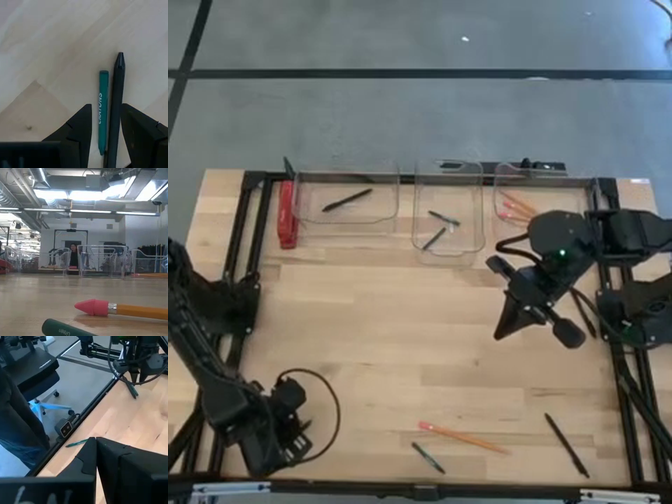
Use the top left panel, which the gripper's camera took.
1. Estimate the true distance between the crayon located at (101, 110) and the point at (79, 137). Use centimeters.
around 8.2 cm
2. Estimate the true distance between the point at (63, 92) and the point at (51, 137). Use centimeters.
around 7.6 cm
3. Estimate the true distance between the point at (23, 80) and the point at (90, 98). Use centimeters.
around 6.0 cm
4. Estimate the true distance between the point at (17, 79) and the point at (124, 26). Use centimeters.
around 10.0 cm
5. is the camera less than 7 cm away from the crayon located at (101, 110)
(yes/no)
no
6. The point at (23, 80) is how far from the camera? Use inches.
around 5.1 in
